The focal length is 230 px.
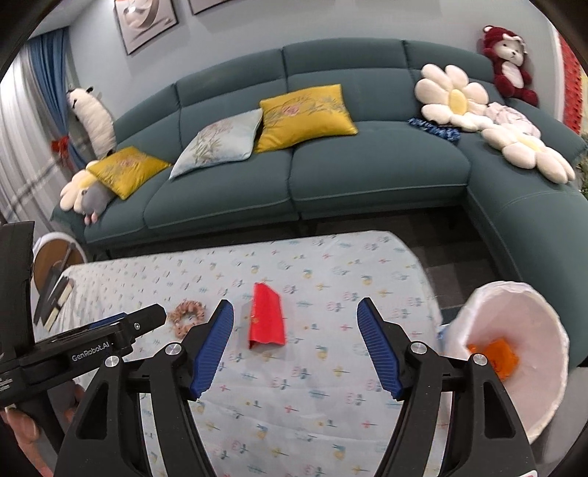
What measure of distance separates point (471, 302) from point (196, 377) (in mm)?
318

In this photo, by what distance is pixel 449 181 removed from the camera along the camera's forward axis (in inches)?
26.29

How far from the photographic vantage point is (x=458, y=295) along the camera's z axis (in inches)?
27.52

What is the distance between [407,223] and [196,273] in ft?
3.111

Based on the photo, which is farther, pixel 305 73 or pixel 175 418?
pixel 305 73

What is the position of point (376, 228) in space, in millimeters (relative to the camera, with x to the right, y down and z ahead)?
(380, -86, 1028)

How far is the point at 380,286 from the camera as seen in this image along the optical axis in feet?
1.084

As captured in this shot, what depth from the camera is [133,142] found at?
122.9cm

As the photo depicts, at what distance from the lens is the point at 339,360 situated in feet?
0.870

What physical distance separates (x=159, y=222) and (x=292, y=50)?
3.810 ft

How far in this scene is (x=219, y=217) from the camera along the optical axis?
84.6 centimetres

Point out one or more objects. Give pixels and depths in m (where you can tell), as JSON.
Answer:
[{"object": "red plush bear", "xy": [509, 62]}, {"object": "orange scrap", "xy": [499, 356]}, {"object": "white bag", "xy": [514, 311]}, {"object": "teal corner sofa", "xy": [368, 176], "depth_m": 0.708}]

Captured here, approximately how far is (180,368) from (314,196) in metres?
0.741

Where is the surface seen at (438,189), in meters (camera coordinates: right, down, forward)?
(0.520, -0.209, 0.694)

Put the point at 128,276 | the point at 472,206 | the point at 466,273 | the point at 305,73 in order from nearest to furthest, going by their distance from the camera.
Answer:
the point at 128,276 < the point at 472,206 < the point at 466,273 < the point at 305,73

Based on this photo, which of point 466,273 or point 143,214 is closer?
point 466,273

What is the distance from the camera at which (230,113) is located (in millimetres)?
1102

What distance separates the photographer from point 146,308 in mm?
148
